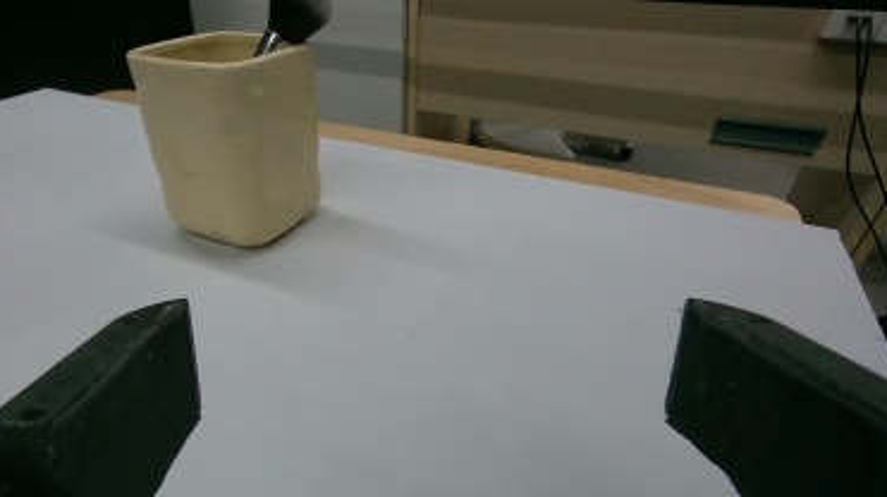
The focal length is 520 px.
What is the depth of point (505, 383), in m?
0.233
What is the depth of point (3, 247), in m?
0.329
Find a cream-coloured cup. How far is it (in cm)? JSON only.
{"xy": [228, 101], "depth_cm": 26.5}
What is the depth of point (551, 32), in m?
1.283
